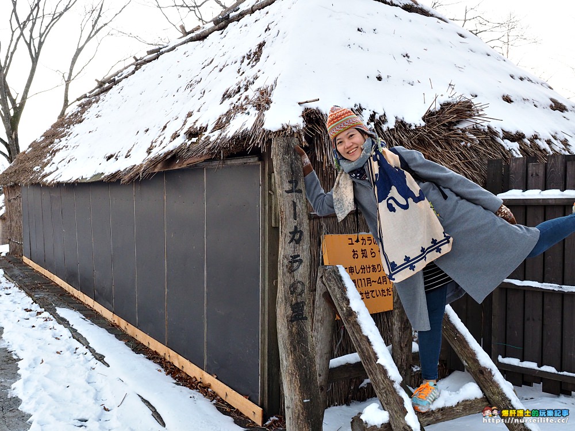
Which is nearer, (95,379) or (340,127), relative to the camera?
(340,127)

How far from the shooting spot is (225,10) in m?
6.68

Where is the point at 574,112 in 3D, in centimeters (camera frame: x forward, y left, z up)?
(610, -395, 142)

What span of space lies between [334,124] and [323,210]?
547 mm

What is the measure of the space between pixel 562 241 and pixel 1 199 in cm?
2499

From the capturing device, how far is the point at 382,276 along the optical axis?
3957mm

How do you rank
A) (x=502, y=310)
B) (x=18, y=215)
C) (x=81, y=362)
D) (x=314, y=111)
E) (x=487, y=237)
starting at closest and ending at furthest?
(x=487, y=237)
(x=314, y=111)
(x=502, y=310)
(x=81, y=362)
(x=18, y=215)

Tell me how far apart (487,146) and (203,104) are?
286 centimetres

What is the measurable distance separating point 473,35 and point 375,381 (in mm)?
6048

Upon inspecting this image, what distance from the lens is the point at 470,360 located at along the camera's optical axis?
104 inches

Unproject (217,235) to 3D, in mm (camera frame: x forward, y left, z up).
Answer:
(4172, 662, -186)

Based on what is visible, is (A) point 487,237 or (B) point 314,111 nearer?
(A) point 487,237

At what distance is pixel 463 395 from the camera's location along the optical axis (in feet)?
8.25

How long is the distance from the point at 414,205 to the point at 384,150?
0.33 m

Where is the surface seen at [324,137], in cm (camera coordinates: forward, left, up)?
(336, -28, 59)

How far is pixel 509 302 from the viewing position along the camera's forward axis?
3959 millimetres

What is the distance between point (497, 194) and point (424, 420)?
2396 mm

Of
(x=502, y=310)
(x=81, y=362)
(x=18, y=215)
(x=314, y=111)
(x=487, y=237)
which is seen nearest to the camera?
(x=487, y=237)

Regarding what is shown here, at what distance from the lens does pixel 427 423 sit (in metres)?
2.39

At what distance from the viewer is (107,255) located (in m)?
6.87

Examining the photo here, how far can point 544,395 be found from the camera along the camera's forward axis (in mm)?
3750

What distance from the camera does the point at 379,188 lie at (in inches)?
92.0

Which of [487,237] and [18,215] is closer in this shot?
[487,237]
